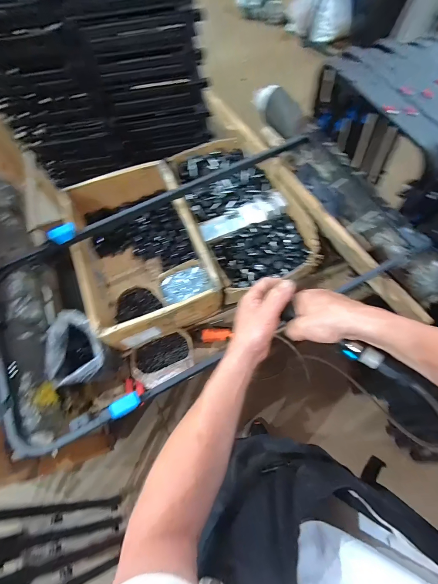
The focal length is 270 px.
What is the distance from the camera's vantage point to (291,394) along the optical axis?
1331 millimetres

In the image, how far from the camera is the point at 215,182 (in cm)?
96.3

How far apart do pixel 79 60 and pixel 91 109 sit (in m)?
0.211

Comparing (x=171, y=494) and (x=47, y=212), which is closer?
(x=171, y=494)

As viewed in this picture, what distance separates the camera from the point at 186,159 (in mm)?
965

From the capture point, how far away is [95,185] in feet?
2.932

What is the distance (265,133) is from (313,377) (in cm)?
112.2

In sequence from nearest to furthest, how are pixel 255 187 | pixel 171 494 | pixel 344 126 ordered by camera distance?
pixel 171 494 < pixel 255 187 < pixel 344 126

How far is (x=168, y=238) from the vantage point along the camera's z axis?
941mm

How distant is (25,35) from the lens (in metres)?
1.259

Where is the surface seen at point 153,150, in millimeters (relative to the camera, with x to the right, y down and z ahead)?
(-391, -852, 1616)

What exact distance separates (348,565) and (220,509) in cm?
23.5

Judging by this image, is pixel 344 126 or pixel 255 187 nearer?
pixel 255 187

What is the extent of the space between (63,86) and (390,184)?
1.717 m

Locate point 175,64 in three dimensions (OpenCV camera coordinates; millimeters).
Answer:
(-226, -1175, 1388)

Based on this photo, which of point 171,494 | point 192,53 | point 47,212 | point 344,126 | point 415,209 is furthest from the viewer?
point 192,53

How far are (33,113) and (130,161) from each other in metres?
0.523

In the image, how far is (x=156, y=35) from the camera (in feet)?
4.199

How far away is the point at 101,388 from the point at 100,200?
619 mm

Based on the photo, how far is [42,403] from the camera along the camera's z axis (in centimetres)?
63.5

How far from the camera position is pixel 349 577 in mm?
241

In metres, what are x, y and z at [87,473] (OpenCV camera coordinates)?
(-0.604, 0.835, 1.237)

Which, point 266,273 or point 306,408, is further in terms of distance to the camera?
point 306,408
